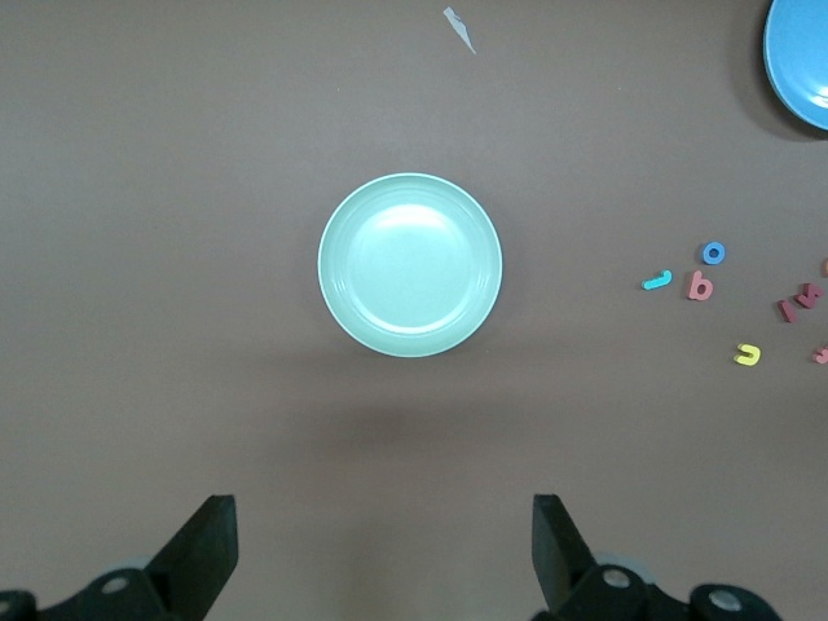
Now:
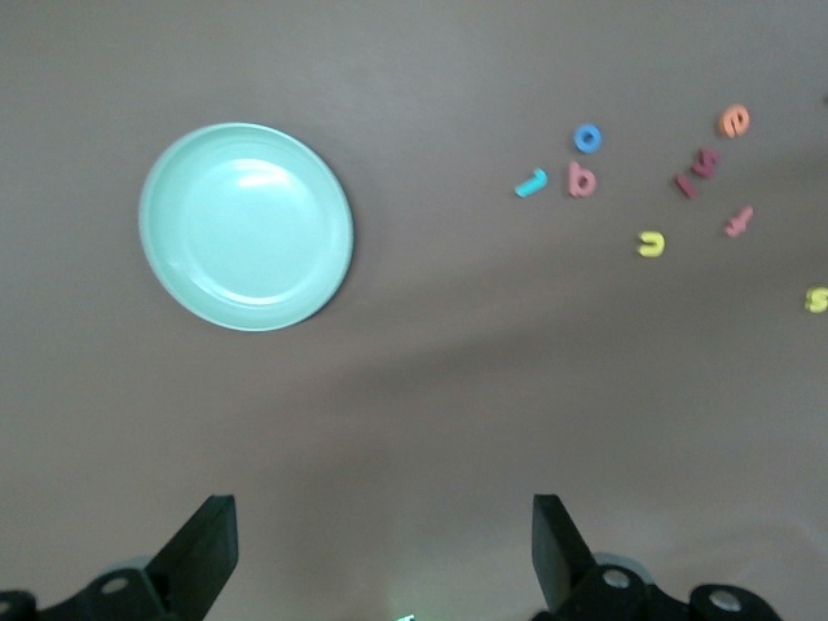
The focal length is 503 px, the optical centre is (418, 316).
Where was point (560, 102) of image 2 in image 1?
[697, 219]
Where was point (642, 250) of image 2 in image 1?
[738, 358]
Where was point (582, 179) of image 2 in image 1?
[701, 286]
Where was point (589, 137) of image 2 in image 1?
[715, 253]
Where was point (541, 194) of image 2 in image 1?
[662, 291]
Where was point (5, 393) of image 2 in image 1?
[144, 361]
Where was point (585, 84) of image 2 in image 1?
[720, 208]
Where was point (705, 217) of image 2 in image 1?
[799, 342]
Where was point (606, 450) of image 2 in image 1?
[667, 534]
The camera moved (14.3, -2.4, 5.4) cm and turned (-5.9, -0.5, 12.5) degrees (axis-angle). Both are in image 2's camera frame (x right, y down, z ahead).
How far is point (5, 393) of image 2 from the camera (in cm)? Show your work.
In image 1: (144, 361)
Lens distortion: small
Without the rotation = (144, 361) rotated by (5.9, 0.5, -12.5) degrees = (163, 366)
Parallax in x = 163 - 5 = 158 px
Pixels from centre = 163 - 418 = -255 px
Depth = (focal length * move right - pixels from centre * move ahead) / parallax = (503 * 14.3 - (-255) * 5.4) / 158 = (7192.9 - (-1377)) / 158 = 8569.9 / 158 = 54.2 cm
